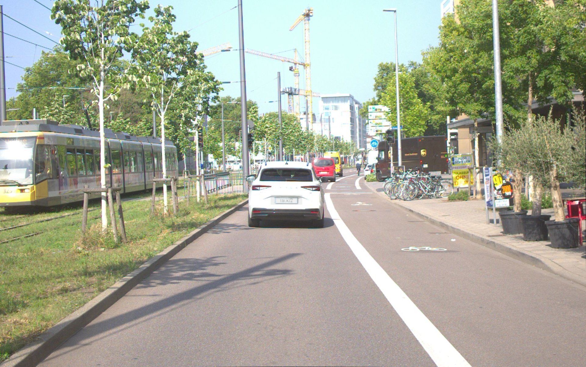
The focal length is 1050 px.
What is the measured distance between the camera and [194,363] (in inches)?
318

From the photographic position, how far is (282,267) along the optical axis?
51.0 ft

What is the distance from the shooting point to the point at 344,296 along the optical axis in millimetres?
12222

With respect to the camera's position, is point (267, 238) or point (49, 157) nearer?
point (267, 238)

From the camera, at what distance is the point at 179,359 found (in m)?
8.16

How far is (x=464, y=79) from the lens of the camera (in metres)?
35.0

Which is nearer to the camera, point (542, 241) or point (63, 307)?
point (63, 307)

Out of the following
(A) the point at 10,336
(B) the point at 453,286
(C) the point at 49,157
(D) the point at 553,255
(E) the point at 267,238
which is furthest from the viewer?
(C) the point at 49,157

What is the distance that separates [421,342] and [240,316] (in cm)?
222

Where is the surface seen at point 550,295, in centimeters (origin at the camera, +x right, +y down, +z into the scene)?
(302, 134, 1220)

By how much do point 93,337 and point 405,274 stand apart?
6.32m

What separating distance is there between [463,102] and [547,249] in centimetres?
1956

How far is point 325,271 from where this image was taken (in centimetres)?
1517

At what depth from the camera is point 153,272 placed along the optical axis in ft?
45.8

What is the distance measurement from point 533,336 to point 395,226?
16771mm

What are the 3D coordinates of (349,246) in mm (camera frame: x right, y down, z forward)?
(1100, 1244, 19811)

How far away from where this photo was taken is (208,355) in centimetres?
827

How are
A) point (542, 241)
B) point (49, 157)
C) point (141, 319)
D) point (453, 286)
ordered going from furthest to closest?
point (49, 157), point (542, 241), point (453, 286), point (141, 319)

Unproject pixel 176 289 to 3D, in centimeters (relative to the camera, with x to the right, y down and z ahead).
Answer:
(-139, 133, 1271)

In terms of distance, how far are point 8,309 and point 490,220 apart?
16635 mm

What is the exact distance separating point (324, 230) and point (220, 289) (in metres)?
11.6

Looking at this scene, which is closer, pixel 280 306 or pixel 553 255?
pixel 280 306

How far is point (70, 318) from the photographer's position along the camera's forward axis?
9.62 metres
